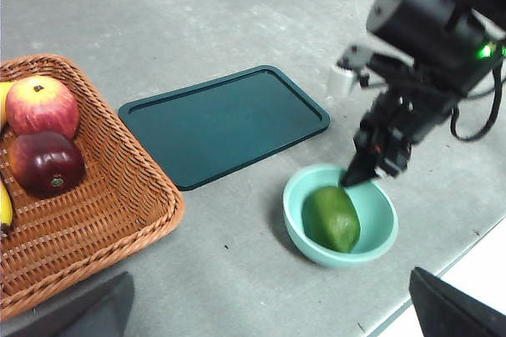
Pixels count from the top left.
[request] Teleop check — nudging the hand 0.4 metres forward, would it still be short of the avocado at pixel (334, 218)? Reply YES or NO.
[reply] NO
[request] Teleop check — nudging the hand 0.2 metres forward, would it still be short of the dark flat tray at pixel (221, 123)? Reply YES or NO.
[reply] YES
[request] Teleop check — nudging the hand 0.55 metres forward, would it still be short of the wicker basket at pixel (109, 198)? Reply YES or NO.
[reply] NO
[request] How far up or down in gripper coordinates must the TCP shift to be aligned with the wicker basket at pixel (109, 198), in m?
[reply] It's 0.079 metres down.
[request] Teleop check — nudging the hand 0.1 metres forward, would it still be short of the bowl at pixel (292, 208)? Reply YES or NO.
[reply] YES
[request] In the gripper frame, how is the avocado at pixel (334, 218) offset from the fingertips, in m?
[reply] You'd move 0.063 metres to the right, 0.097 metres down and 0.257 metres forward.
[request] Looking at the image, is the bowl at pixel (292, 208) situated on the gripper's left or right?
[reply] From what I can see, right.
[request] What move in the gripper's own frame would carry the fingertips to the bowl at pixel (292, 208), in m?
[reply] In the end effector's own frame, reaching the bowl at pixel (292, 208) takes a move of 0.020 metres to the right, 0.093 metres down and 0.271 metres forward.
